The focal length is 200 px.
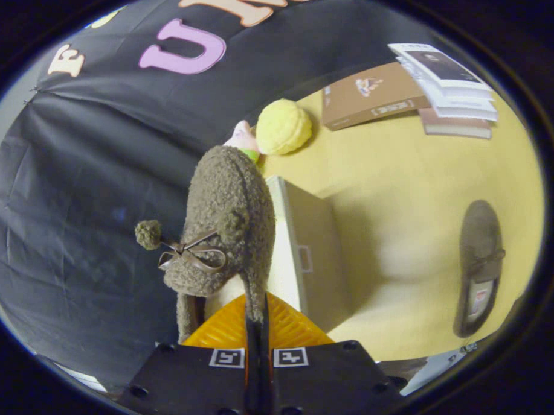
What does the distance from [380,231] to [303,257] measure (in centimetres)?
17.2

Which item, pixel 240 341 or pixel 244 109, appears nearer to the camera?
pixel 240 341

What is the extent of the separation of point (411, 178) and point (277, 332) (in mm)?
357

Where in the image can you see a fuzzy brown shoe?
(224, 229)

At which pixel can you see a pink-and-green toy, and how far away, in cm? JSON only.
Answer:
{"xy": [244, 141], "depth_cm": 58.8}

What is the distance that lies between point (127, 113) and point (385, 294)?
48.01 inches

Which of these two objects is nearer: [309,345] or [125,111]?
[309,345]

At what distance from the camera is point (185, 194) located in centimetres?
96.3

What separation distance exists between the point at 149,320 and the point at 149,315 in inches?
1.28

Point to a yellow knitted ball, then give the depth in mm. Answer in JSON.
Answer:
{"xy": [283, 127], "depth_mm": 448}

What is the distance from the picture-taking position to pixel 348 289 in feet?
1.037

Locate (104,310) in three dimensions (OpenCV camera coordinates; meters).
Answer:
(-0.799, 0.546, 0.531)

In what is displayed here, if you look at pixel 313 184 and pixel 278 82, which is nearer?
pixel 313 184

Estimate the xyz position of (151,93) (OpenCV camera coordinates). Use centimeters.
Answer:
(-52.9, -59.9, 60.2)

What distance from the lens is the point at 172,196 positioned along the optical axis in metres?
0.914

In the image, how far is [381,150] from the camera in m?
0.360

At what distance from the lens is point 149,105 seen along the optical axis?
0.661m

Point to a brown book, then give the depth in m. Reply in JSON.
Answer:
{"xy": [370, 93], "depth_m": 0.333}

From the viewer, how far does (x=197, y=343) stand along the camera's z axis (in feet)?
0.219

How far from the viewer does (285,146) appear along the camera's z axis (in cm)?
48.1

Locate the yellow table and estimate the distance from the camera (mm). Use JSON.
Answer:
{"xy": [406, 175], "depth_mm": 309}

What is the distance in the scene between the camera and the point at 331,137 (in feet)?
1.506

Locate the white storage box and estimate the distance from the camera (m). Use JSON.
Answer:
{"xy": [312, 248], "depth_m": 0.262}
